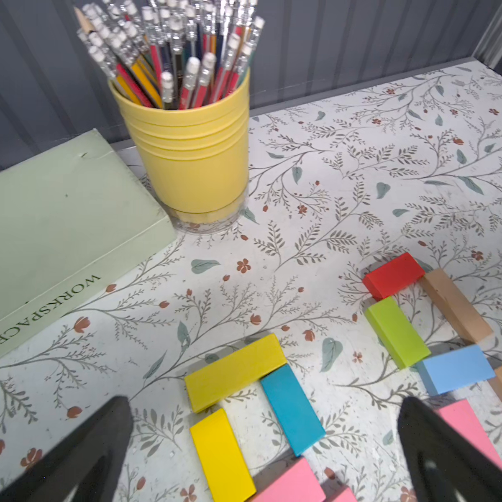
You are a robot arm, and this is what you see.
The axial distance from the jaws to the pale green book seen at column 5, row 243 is 0.190 m.
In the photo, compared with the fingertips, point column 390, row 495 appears lower.
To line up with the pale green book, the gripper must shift left.
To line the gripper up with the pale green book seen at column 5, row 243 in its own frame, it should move 0.256 m to the left and 0.033 m down.
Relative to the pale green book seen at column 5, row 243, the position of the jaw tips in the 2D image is lower.
